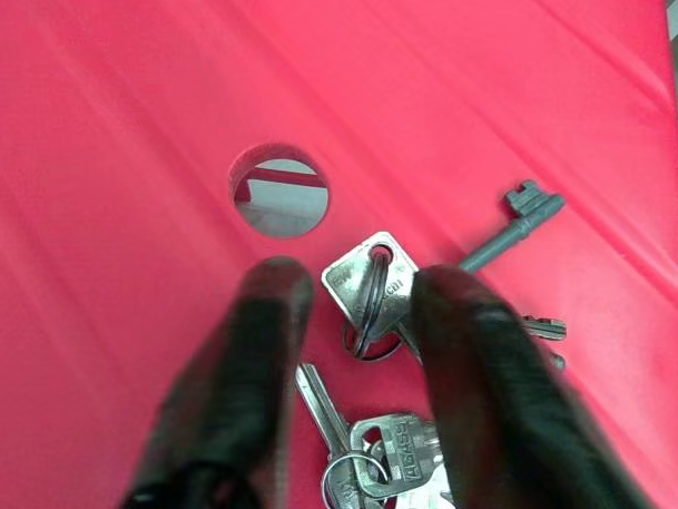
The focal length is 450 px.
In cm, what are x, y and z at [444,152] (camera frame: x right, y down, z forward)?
(3.2, -3.1, 13.7)

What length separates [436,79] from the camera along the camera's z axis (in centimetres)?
14.4

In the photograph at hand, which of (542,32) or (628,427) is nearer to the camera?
(628,427)

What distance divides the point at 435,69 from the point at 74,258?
12.2cm

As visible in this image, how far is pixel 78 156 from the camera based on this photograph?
13.3cm

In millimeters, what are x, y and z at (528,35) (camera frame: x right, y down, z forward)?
(63, -73, 150)

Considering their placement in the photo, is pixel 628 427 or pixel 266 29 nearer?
pixel 628 427

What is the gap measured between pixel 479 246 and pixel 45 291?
0.387 feet

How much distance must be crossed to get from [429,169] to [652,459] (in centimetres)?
9.3

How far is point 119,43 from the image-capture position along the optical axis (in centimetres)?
14.5

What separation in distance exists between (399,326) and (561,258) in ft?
0.169

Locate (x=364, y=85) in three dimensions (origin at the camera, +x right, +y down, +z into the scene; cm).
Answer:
(0.8, -5.4, 14.3)

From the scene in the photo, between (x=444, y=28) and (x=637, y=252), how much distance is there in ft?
0.301

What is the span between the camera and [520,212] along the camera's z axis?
128 mm

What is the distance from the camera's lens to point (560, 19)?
5.98 inches

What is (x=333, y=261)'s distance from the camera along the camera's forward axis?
12.5cm

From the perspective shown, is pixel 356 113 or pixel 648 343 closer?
pixel 648 343

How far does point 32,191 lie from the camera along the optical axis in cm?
13.0

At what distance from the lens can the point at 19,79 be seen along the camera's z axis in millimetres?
141

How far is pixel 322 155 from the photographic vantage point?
13.6 cm

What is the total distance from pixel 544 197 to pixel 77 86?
0.478 ft
